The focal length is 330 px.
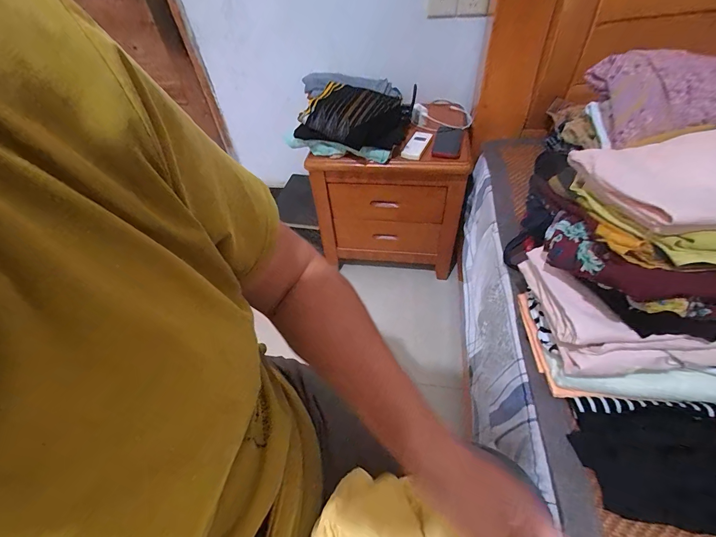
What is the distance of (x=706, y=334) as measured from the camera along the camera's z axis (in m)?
0.362

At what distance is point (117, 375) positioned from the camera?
0.507ft

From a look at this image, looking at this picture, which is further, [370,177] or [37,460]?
[370,177]

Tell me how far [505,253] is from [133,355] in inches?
25.75

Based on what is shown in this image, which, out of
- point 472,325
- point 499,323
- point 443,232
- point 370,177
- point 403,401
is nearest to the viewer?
point 403,401

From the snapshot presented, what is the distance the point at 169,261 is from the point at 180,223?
0.023 m

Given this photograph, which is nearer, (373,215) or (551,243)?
(551,243)

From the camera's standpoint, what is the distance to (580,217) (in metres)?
0.410

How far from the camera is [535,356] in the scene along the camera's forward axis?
527 millimetres

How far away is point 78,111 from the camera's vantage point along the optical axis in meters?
0.149

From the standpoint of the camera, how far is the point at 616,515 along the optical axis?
38.8 cm

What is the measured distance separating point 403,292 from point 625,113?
3.001ft

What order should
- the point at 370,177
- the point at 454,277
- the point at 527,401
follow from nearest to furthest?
the point at 527,401 → the point at 370,177 → the point at 454,277

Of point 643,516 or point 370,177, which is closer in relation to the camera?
point 643,516

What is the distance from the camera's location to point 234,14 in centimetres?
117.3

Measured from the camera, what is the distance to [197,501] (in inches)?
6.72

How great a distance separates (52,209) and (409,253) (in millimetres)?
1120

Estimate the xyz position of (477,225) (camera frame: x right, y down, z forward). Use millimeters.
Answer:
(336, -121, 922)

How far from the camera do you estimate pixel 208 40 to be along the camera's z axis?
120.0cm

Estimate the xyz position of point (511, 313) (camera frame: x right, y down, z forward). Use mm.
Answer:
(288, 84, 617)

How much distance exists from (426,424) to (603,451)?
1.093ft

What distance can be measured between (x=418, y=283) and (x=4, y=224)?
1213mm

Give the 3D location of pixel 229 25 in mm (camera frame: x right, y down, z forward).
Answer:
(-463, -873, 1186)
